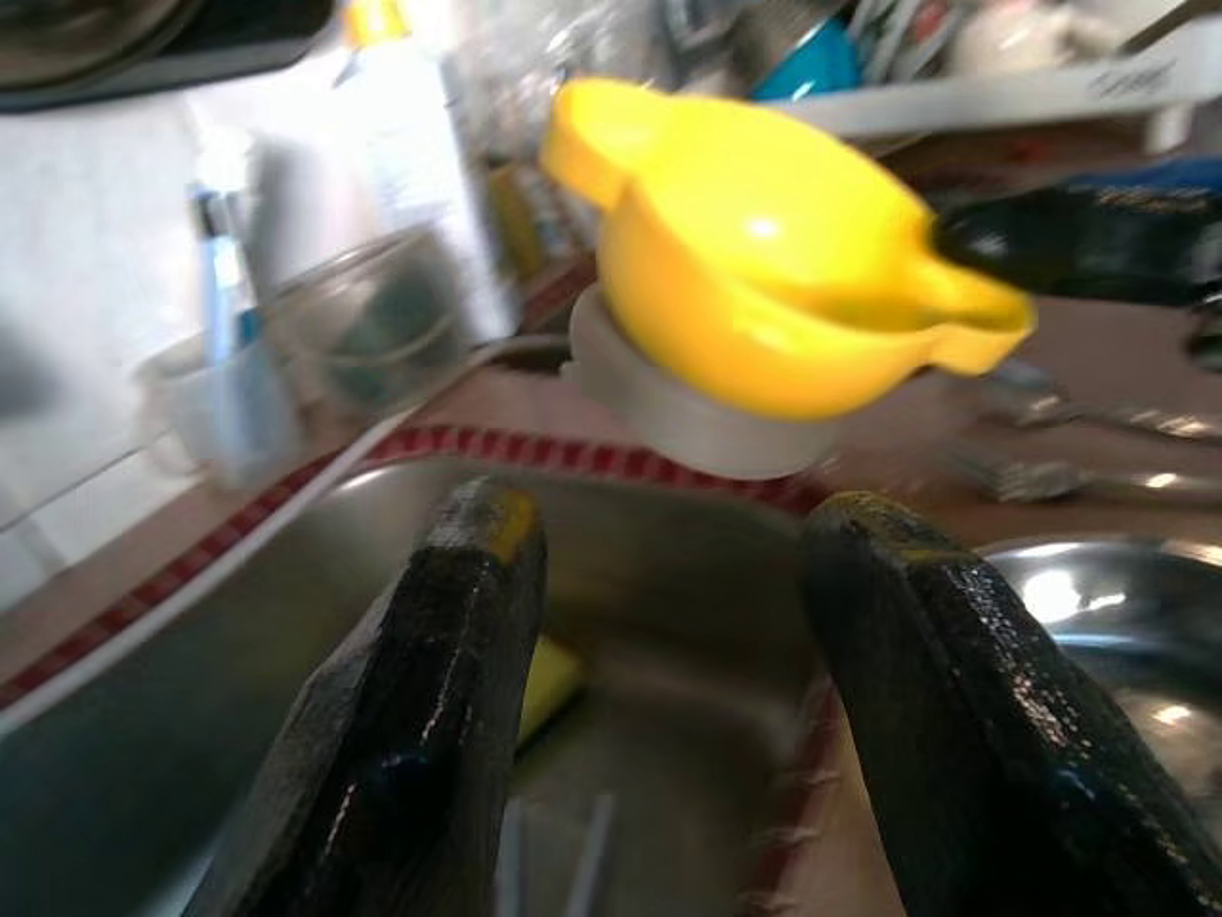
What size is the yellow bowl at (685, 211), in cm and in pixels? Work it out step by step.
Actual size ≈ 14.0 cm
Endpoints: (549, 124), (925, 365)
Size in pixels = √((925 - 549)² + (365 - 124)²) = 447 px
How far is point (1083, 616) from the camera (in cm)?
23.6
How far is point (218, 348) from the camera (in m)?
0.427
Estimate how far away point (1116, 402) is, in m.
0.357
